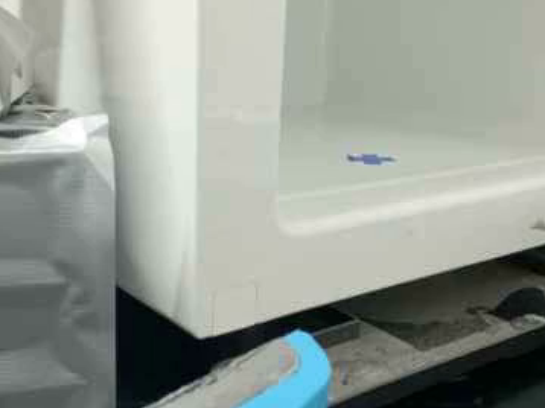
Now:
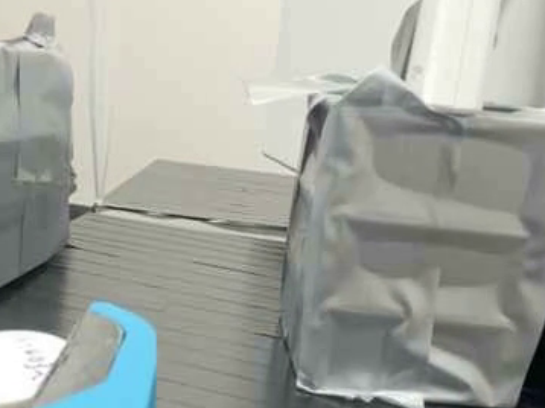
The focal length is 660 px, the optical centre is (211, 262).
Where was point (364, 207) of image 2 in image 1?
out of view
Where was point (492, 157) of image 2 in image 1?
out of view
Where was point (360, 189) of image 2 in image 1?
out of view
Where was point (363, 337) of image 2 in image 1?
out of view
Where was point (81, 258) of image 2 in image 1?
out of view
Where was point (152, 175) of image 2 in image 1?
out of view
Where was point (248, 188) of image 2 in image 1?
out of view
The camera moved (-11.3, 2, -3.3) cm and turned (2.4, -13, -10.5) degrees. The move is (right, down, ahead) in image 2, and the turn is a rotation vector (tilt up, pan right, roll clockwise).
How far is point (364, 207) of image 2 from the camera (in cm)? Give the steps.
Same point in image 1: out of view, so can't triangulate
Depth by eye ≈ 24.0 cm
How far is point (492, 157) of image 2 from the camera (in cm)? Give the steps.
Same point in image 1: out of view, so can't triangulate
Depth by eye ≈ 23.3 cm
